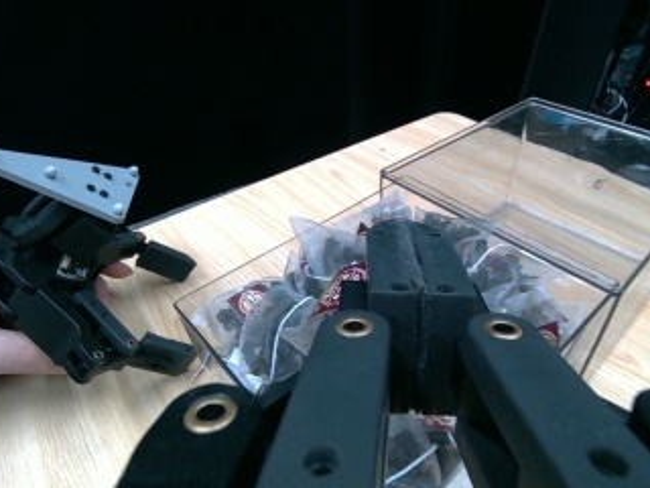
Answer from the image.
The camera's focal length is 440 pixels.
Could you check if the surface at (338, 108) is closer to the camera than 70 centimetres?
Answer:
no
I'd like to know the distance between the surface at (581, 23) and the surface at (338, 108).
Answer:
715 millimetres
